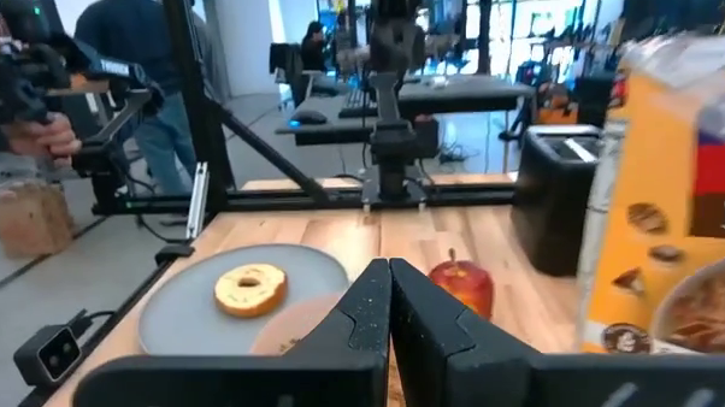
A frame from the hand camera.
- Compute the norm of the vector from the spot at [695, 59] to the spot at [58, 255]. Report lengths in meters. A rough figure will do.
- 3.13 meters
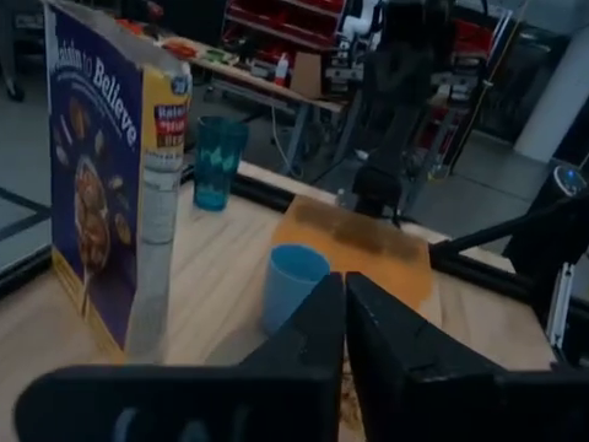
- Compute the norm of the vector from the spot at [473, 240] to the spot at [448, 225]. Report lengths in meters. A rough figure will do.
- 2.90 meters
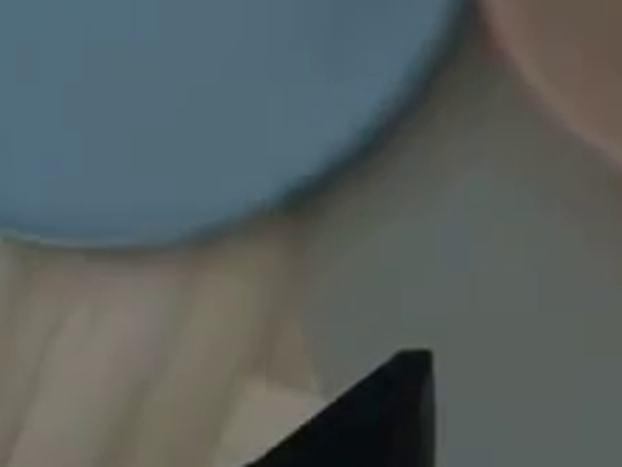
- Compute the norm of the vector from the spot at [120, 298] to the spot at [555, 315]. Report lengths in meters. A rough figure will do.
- 0.16 meters
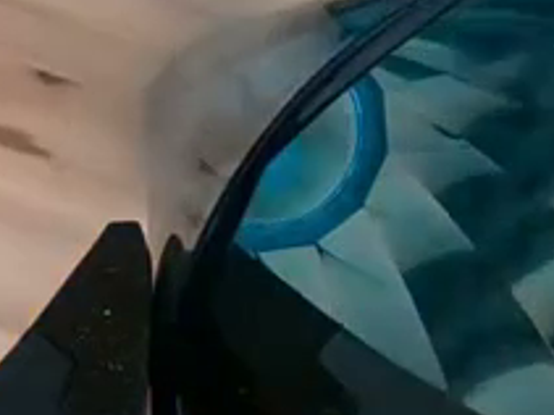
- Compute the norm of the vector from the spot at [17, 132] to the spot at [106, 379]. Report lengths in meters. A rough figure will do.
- 0.19 meters
